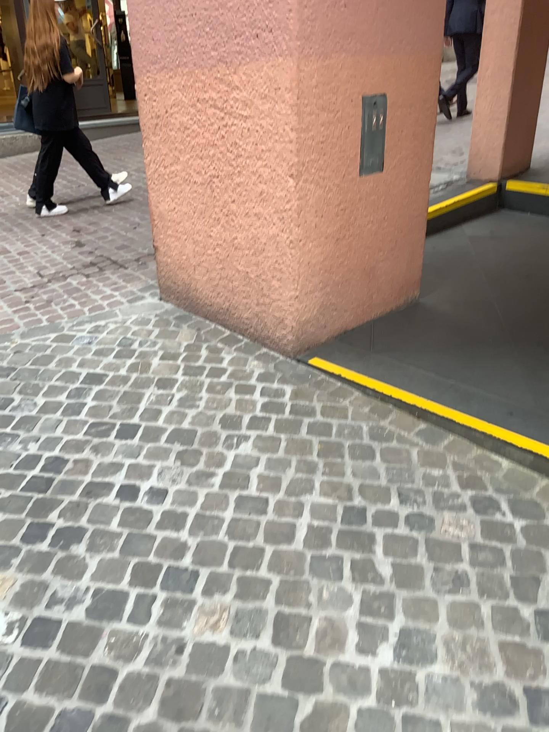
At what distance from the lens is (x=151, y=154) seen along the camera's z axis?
286cm

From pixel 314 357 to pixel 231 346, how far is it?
1.29 ft

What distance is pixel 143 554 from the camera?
1.77 metres

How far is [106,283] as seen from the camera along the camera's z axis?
11.5 ft

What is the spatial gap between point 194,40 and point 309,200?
782 mm

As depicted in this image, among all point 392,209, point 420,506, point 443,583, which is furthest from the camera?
point 392,209

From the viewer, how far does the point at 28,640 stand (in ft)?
5.07

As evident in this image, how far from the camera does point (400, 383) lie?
2.41 metres

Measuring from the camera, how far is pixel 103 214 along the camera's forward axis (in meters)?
4.96

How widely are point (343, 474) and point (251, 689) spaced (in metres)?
0.77

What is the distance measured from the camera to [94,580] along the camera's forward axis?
5.56 feet

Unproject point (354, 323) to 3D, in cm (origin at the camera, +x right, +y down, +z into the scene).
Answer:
(38, -16, 285)

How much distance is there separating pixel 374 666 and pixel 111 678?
0.63 meters

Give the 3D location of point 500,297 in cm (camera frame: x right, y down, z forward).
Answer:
(119, -32, 319)

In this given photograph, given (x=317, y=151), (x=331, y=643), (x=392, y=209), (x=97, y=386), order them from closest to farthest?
(x=331, y=643) < (x=317, y=151) < (x=97, y=386) < (x=392, y=209)

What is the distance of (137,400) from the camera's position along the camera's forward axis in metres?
2.43

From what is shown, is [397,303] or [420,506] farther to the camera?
[397,303]

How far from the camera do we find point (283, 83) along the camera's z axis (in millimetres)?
2188

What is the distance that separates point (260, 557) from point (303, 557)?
12 centimetres

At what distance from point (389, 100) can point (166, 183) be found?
1.07 meters

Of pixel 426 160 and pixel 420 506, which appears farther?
pixel 426 160

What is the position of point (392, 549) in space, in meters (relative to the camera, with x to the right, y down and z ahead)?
(0.34, 0.55, 1.75)

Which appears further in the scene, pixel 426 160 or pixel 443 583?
pixel 426 160
